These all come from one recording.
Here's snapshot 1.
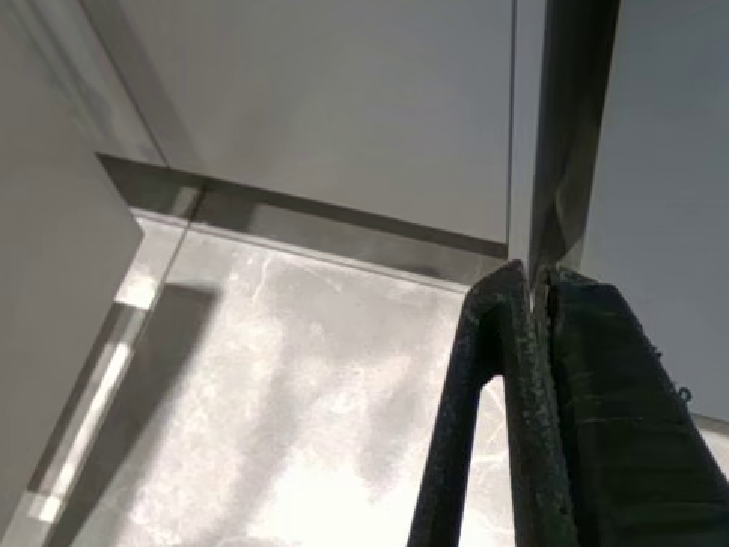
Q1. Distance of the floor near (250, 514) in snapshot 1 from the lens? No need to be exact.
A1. 831 mm

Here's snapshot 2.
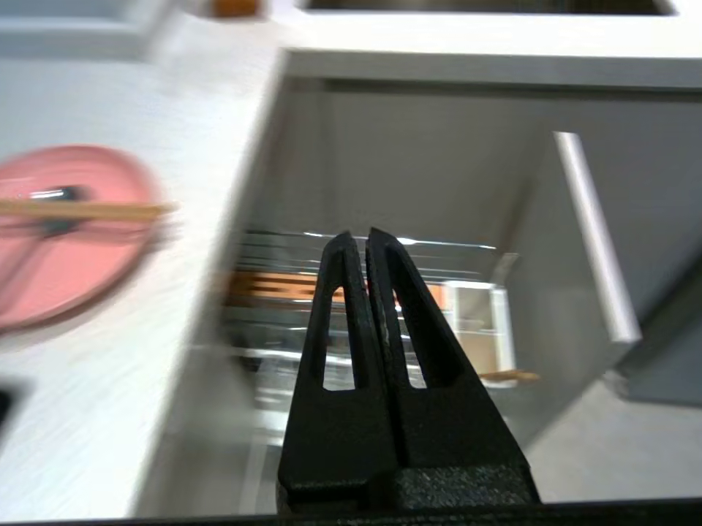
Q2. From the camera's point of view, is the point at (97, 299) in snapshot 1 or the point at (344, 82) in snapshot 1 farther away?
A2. the point at (97, 299) in snapshot 1

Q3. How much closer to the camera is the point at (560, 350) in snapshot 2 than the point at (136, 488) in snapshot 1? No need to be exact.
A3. 307 mm

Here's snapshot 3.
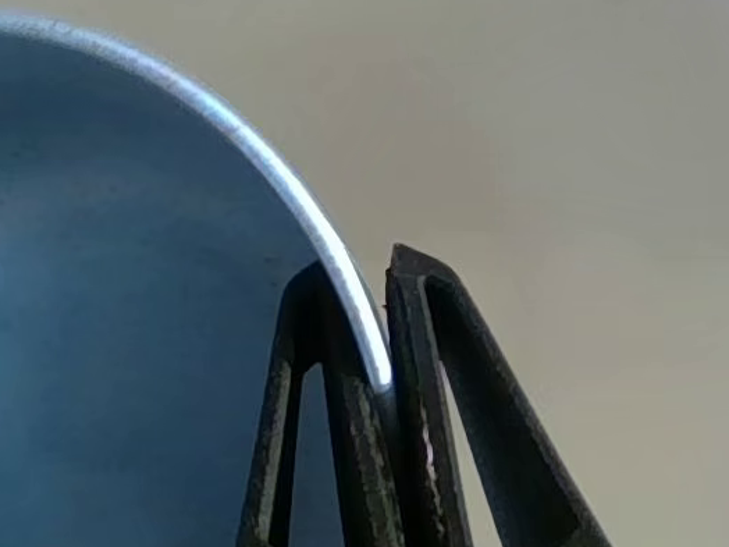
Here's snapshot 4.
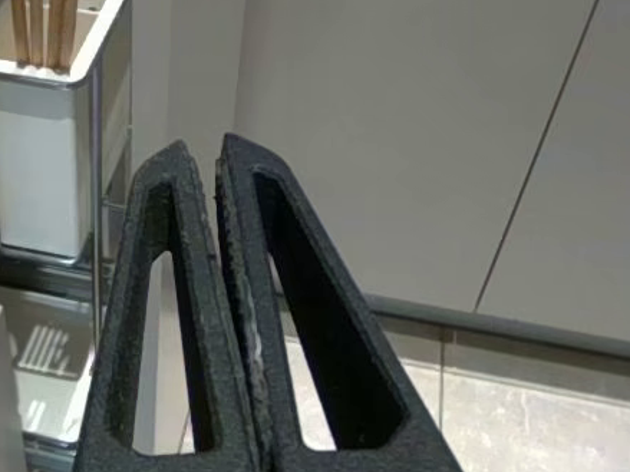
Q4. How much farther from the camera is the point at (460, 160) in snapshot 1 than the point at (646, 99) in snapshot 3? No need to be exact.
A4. 520 mm

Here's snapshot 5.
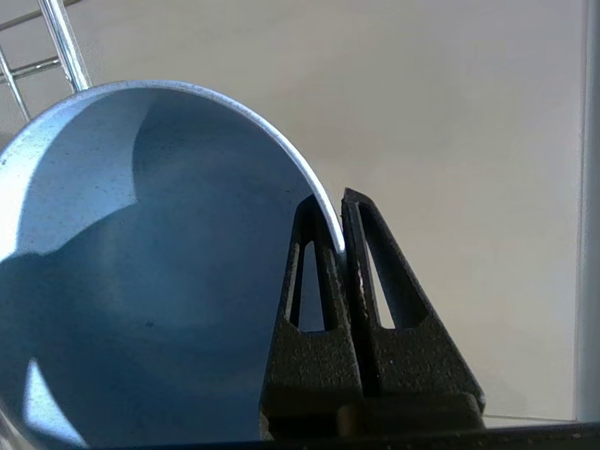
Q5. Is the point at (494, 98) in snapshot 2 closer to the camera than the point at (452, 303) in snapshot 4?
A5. yes

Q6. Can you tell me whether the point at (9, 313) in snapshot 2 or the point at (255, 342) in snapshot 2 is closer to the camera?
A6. the point at (9, 313) in snapshot 2

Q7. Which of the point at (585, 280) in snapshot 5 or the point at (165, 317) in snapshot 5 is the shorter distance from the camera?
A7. the point at (165, 317) in snapshot 5

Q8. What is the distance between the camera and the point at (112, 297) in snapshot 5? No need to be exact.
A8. 172 mm

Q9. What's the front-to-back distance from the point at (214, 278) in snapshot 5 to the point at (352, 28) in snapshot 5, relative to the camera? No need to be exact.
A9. 41 mm

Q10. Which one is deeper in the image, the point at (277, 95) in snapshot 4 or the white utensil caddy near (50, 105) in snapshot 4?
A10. the point at (277, 95) in snapshot 4

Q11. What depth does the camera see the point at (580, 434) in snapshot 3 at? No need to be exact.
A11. 248 mm

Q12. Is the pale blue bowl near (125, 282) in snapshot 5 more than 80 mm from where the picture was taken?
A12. yes

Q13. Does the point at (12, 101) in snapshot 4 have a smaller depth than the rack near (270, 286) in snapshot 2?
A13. yes

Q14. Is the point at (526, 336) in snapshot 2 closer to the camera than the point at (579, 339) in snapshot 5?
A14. no

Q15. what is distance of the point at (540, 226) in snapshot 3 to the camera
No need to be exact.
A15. 234 mm

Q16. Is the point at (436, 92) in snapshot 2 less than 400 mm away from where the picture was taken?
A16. no

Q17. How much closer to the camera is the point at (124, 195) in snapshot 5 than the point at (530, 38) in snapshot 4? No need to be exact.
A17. 671 mm

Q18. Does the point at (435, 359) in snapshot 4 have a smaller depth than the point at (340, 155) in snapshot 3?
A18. no

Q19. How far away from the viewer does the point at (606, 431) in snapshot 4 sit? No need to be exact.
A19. 1113 mm

